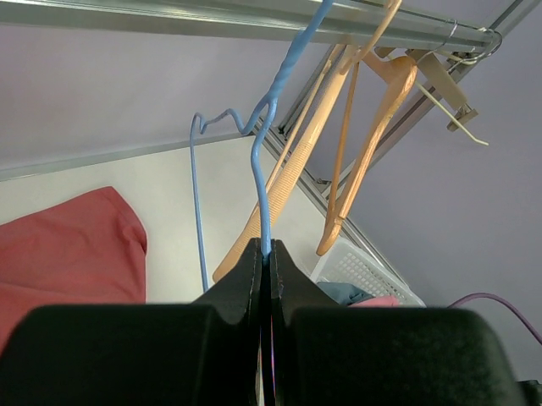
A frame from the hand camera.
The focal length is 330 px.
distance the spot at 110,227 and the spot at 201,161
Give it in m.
It's about 0.280 m.
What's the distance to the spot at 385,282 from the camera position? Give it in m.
The spot at 385,282 sits about 0.716 m away.
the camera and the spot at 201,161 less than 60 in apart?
yes
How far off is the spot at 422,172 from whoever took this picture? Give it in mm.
Estimated at 774 mm.
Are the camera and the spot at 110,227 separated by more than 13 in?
yes
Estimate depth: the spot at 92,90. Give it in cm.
It's 55.4 cm away.
